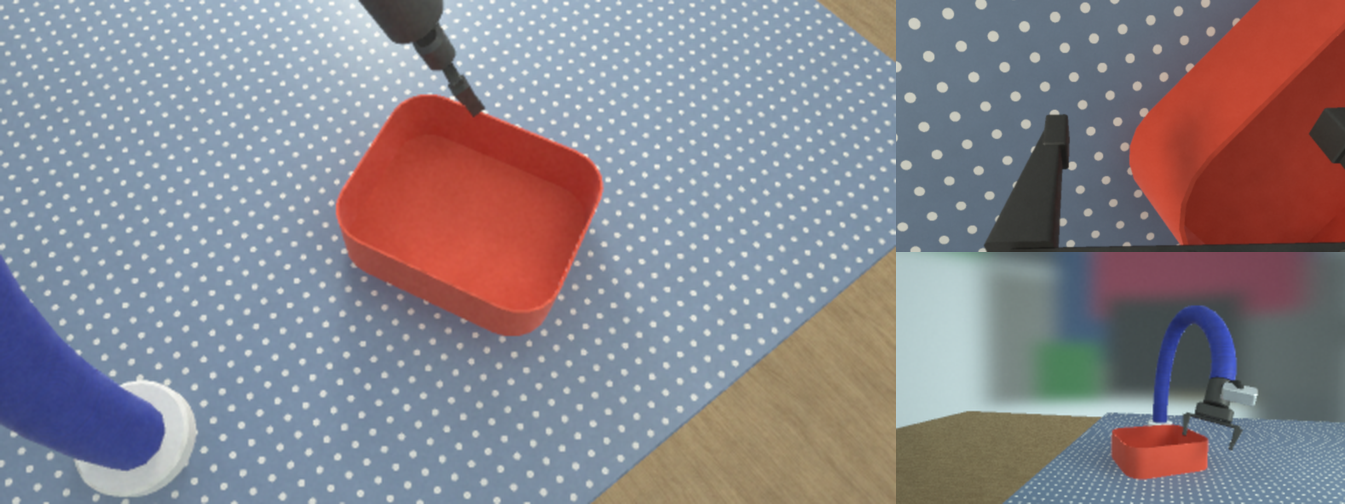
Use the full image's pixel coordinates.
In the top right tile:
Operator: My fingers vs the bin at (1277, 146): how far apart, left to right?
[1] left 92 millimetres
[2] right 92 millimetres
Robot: 2
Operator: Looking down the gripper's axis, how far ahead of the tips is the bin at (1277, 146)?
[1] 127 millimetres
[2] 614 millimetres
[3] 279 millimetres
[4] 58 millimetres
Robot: 4
